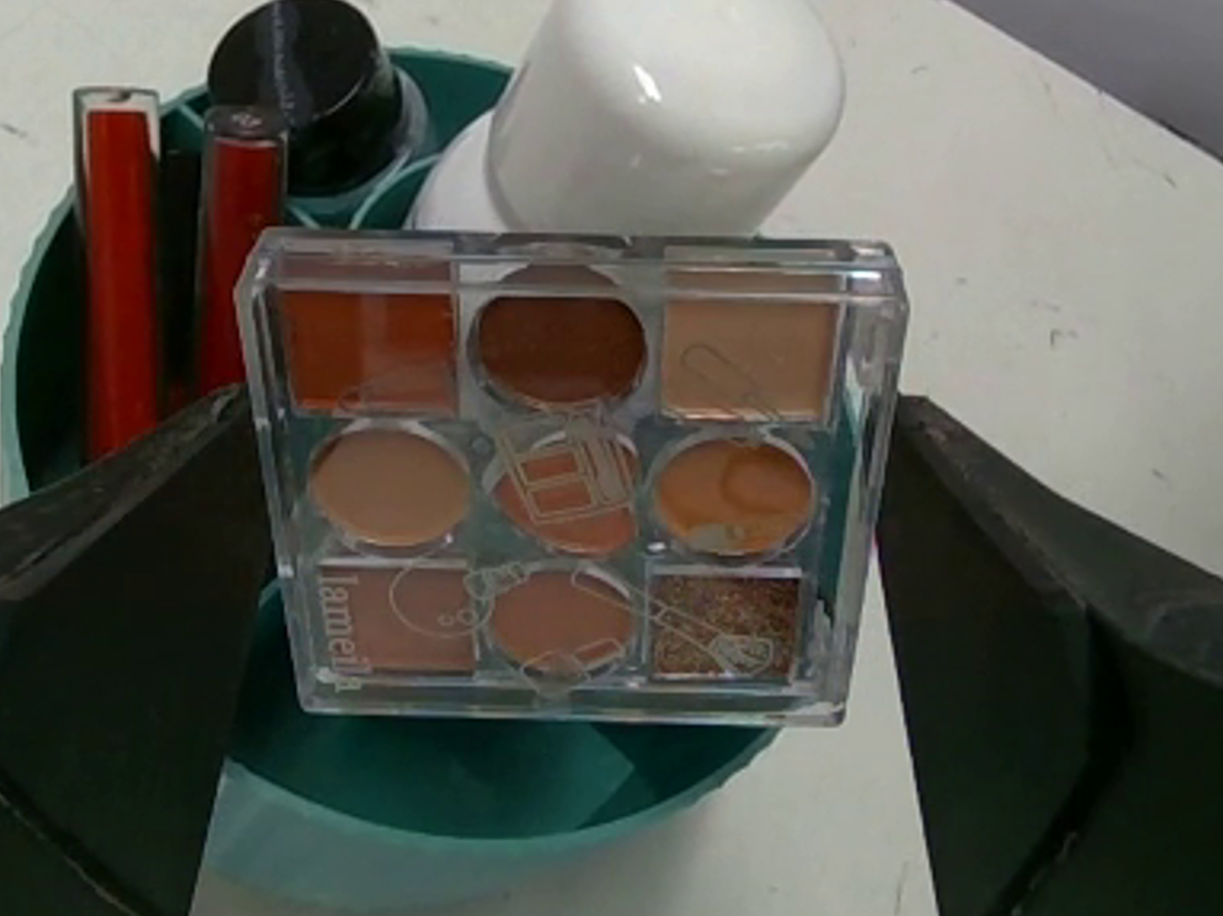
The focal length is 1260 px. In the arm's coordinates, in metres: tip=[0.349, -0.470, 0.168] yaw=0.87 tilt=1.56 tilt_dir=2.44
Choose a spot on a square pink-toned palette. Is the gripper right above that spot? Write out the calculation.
Square pink-toned palette: pixel (563, 480)
Spot straight below the gripper: (573, 421)
Gap right in the image ~ -0.003 m
Gap up in the image ~ -0.010 m
Image right, in the arm's axes = (cos(yaw), sin(yaw)) = (cos(0.87), sin(0.87)) = (0.645, 0.764)
Image up, in the arm's axes = (-sin(yaw), cos(yaw)) = (-0.764, 0.645)
Move = gap right * image right + gap up * image up = -0.003 * (0.645, 0.764) + (-0.010) * (-0.764, 0.645) = (0.006, -0.009) m
New position = tip + move = (0.349, -0.470) + (0.006, -0.009) = (0.355, -0.479) m
Length of the move = sqrt(0.006**2 + (-0.009)**2) = 0.011 m
Lined up (within 0.02 m)? 0.011 < 0.02, so yes
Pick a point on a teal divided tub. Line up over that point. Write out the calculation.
Teal divided tub: pixel (419, 847)
Spot straight below the gripper: (573, 421)
Gap right in the image ~ 0.001 m
Gap up in the image ~ -0.035 m
Image right, in the arm's axes = (cos(yaw), sin(yaw)) = (cos(0.87), sin(0.87)) = (0.645, 0.764)
Image up, in the arm's axes = (-sin(yaw), cos(yaw)) = (-0.764, 0.645)
Move = gap right * image right + gap up * image up = 0.001 * (0.645, 0.764) + (-0.035) * (-0.764, 0.645) = (0.027, -0.022) m
New position = tip + move = (0.349, -0.470) + (0.027, -0.022) = (0.376, -0.492) m
Length of the move = sqrt(0.027**2 + (-0.022)**2) = 0.035 m
Lined up before moving (within 0.02 m)? 0.035 >= 0.02, so no
